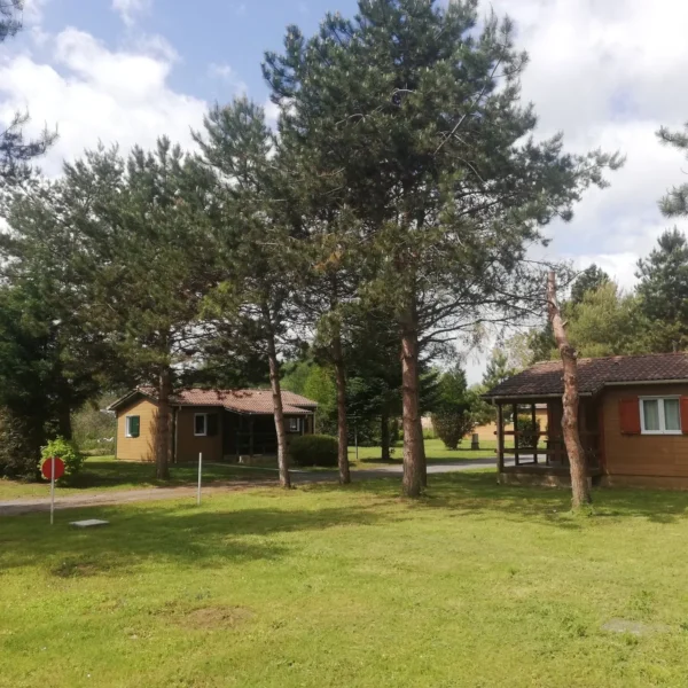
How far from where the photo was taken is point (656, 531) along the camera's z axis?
1117 cm

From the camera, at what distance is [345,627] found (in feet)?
19.2

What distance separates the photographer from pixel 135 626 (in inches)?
234

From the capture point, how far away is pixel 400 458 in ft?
114

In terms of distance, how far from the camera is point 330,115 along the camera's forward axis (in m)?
14.3

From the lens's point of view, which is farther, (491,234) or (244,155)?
(244,155)

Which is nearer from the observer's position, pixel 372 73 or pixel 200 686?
pixel 200 686

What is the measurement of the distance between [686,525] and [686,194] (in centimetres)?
924

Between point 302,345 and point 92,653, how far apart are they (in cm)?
1459

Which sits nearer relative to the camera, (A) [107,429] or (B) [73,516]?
(B) [73,516]

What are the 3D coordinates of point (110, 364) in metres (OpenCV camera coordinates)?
(-7.88, 0.68, 21.86)

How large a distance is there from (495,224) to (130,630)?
34.0 ft

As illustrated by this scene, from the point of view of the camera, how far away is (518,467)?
20.8 m

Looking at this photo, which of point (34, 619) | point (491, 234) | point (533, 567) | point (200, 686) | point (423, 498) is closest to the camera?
point (200, 686)

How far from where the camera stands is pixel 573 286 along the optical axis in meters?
15.9

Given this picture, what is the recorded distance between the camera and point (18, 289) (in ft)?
73.0

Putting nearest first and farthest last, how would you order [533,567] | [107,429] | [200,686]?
1. [200,686]
2. [533,567]
3. [107,429]

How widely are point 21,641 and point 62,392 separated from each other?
18378 millimetres

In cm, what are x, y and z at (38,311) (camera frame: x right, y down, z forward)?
(-1023, -109, 2167)

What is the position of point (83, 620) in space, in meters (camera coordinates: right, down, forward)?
(-2.48, 2.63, 6.15)

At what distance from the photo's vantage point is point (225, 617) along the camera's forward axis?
620 centimetres

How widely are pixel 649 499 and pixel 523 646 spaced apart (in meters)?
12.4

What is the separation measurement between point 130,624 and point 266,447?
29.5m
